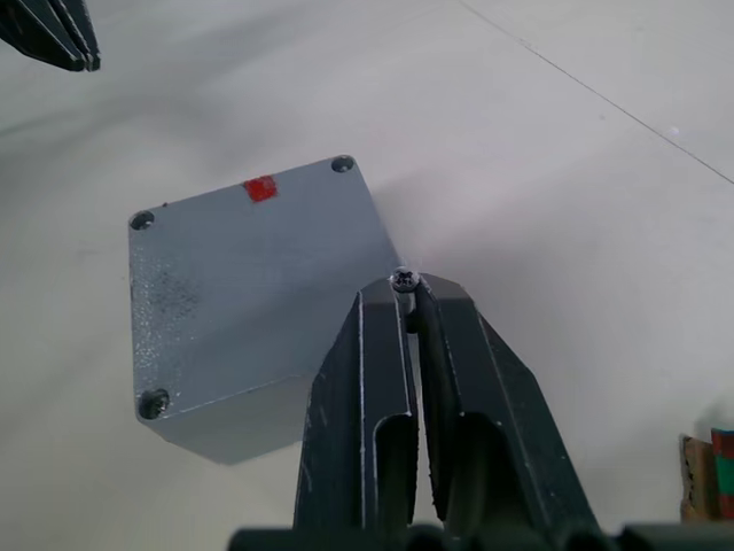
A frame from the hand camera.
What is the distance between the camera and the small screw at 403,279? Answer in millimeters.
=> 111 mm
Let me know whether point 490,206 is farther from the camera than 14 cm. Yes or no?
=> yes
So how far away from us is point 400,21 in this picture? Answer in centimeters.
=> 30 cm
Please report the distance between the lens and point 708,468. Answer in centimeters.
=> 14 cm
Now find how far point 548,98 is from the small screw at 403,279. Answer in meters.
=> 0.19 m
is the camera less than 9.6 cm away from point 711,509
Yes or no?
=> no
